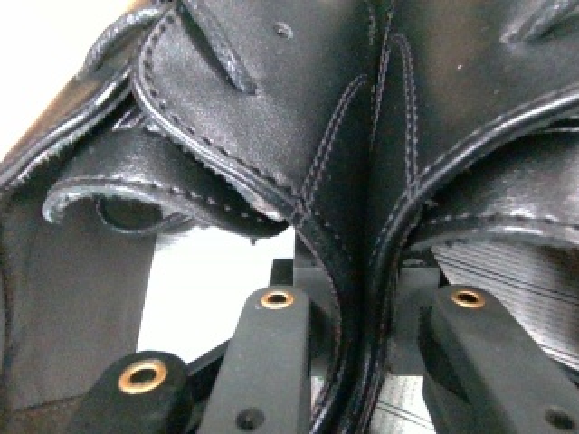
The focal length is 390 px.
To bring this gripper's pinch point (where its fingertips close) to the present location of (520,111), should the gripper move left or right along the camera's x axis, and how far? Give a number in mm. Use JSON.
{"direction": "right", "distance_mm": 19}

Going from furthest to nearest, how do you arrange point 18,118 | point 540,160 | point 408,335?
point 18,118 > point 408,335 > point 540,160

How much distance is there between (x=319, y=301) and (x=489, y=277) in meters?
0.07

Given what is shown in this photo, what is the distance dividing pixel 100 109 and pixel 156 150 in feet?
0.05

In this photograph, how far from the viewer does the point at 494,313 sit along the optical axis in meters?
0.07

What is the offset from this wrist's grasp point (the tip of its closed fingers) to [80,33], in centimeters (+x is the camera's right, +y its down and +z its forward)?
(-13.8, -11.3, 12.5)

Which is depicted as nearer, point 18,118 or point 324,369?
point 324,369

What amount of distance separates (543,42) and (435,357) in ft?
0.19

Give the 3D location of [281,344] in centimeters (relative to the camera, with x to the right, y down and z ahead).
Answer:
(-0.1, 2.0, 6.1)

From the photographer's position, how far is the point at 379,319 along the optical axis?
82 millimetres

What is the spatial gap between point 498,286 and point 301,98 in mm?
89

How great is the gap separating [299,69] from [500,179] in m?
0.05

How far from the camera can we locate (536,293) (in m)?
0.12

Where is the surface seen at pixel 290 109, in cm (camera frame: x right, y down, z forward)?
(0.0, -2.3, 8.5)

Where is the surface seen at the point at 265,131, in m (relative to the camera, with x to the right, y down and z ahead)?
(-0.005, -0.017, 0.080)

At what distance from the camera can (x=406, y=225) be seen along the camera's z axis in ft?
0.23

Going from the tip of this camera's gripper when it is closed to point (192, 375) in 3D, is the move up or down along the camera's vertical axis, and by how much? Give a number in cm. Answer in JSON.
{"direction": "down", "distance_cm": 1.9}

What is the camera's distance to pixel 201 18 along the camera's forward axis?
3.17 inches

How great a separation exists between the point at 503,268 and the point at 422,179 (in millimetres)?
76

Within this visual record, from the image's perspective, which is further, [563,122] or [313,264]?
[313,264]

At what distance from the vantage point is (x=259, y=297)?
0.07m

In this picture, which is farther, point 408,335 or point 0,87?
point 0,87

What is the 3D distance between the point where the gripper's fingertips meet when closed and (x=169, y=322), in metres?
0.11

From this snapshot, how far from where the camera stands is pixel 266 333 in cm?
6.4

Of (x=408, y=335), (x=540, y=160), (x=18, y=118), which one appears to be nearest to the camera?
(x=540, y=160)

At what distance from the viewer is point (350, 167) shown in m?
0.09

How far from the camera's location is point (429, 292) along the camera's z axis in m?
0.08
